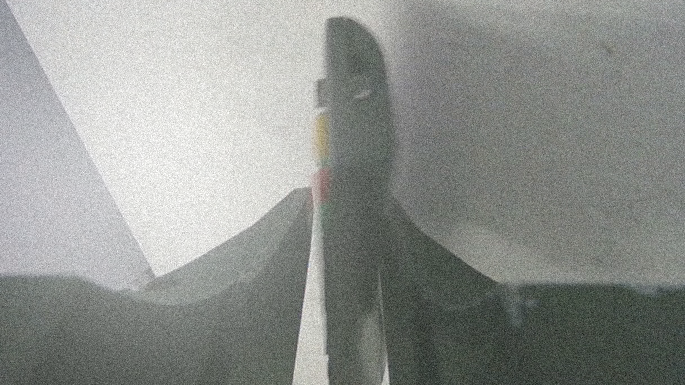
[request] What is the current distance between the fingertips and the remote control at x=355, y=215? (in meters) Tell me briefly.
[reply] About 0.04 metres from the remote control at x=355, y=215.
